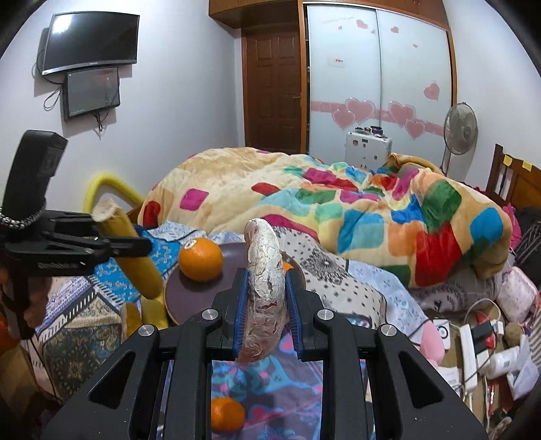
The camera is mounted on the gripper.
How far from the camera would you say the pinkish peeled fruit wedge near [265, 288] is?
Roughly 104 mm.
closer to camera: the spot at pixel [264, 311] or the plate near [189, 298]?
The spot at pixel [264, 311] is closest.
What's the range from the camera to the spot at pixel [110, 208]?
Looks like 148 mm.
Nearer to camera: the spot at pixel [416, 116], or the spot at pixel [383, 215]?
The nearer one is the spot at pixel [383, 215].
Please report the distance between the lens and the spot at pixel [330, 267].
Roughly 327 mm from the viewpoint.
